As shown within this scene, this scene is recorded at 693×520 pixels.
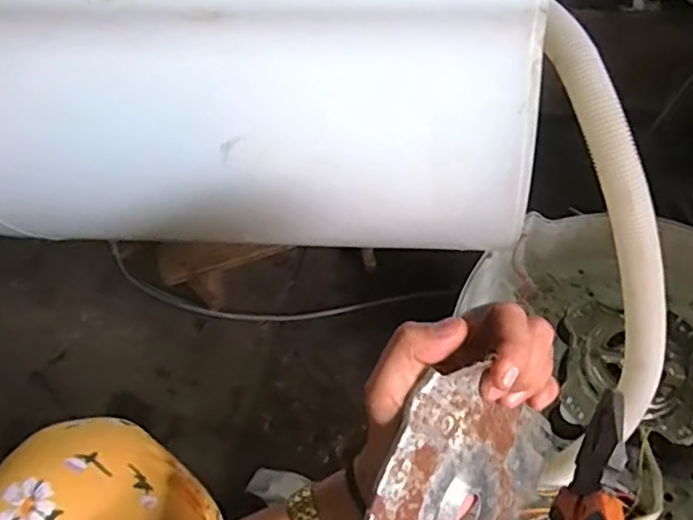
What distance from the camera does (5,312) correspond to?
0.980 m

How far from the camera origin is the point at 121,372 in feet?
3.004

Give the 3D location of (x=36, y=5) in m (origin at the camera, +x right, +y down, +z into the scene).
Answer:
(-0.231, -0.193, 0.497)

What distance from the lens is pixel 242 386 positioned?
0.874 meters

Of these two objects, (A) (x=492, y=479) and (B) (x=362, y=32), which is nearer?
(A) (x=492, y=479)

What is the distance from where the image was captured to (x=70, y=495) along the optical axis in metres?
0.354

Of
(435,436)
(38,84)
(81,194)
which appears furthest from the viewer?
(81,194)

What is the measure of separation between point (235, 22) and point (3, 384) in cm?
68.9

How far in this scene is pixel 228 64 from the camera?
50.2cm

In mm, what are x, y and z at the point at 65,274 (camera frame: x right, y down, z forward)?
(-416, 22, 991)

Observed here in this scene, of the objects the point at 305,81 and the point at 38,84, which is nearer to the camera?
the point at 305,81

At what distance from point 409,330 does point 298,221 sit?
0.344 metres

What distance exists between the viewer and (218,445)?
2.757 feet

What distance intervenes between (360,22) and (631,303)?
0.994 ft

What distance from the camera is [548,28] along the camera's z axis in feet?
1.476

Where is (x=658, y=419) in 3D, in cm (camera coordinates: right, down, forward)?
(34.6, 17.6, 66.9)

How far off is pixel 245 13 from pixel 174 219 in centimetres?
22.9

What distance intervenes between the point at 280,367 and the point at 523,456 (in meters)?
0.561

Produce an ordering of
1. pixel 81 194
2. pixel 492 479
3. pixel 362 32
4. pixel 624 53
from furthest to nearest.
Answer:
1. pixel 624 53
2. pixel 81 194
3. pixel 362 32
4. pixel 492 479

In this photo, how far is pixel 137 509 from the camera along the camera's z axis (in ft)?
1.197

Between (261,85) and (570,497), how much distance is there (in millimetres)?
369

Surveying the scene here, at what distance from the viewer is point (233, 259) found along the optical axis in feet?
2.628

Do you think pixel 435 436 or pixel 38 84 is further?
pixel 38 84
